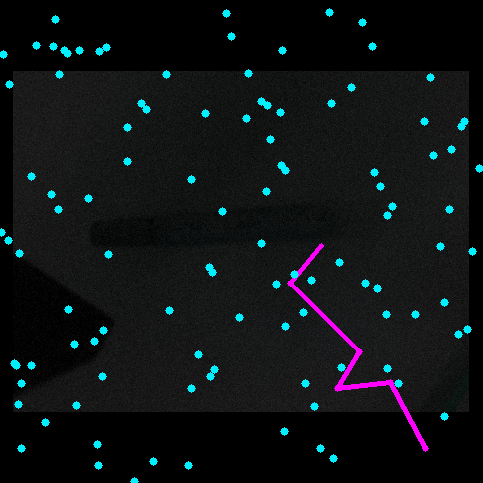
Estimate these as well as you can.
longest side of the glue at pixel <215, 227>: 13.1 cm
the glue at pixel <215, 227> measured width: 1.4 cm
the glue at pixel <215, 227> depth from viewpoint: 24.5 cm
